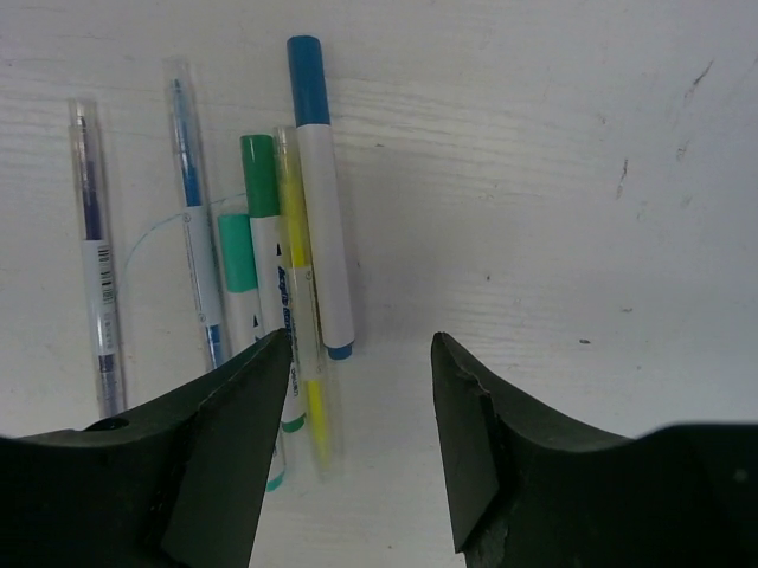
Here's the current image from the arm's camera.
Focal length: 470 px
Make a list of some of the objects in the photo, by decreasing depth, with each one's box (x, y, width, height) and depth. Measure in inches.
yellow pen: [274, 127, 58, 346], 7.5 in
teal and white marker: [218, 214, 67, 277], 7.4 in
blue pen: [165, 58, 60, 311], 7.2 in
blue pen: [69, 99, 58, 319], 6.9 in
teal and white marker: [240, 135, 66, 298], 6.8 in
blue and white marker: [288, 36, 67, 324], 6.5 in

